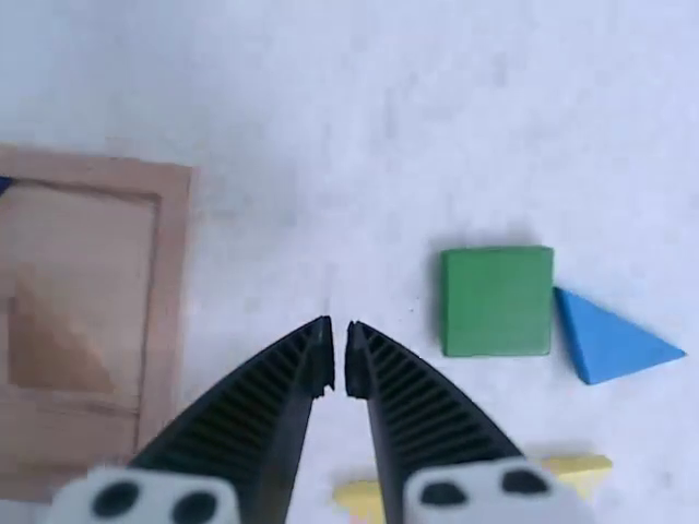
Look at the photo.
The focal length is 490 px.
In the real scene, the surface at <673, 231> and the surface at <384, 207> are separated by 3.8 inches, point to point.
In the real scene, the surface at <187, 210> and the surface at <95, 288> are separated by 1.8 inches, point to point.
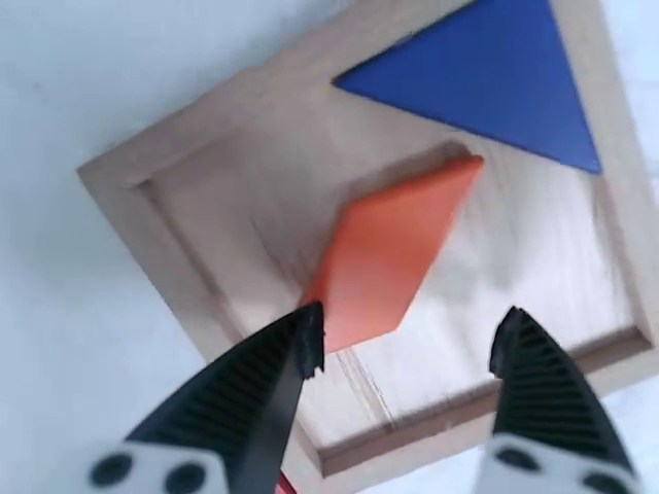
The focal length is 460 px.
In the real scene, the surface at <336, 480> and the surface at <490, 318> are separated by 2.6 inches, point to point.
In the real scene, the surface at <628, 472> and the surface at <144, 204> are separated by 4.3 inches, point to point.
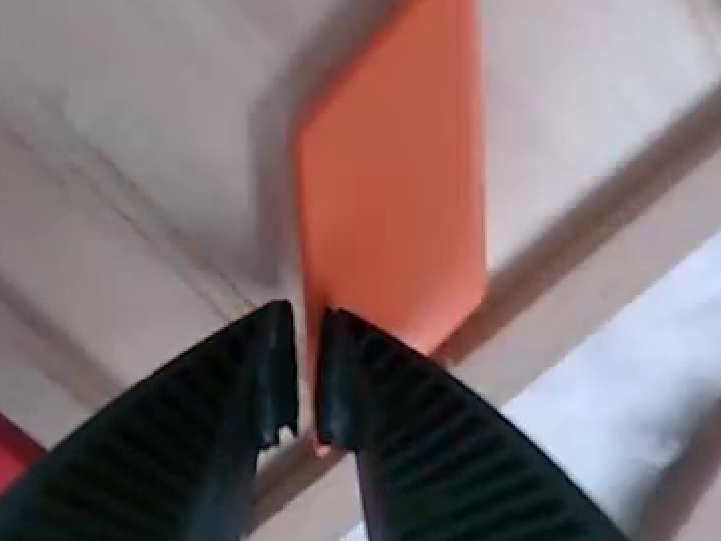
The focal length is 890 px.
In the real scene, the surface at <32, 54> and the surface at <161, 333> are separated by 1.7 inches, point to point.
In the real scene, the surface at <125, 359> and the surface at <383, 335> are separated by 1.6 inches, point to point.
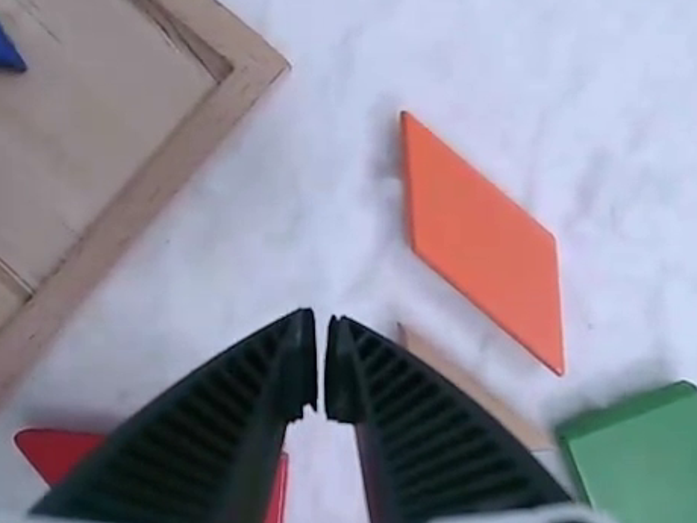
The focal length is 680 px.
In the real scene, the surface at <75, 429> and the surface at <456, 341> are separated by 3.9 inches, point to point.
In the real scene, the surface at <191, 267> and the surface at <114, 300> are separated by 0.8 inches, point to point.
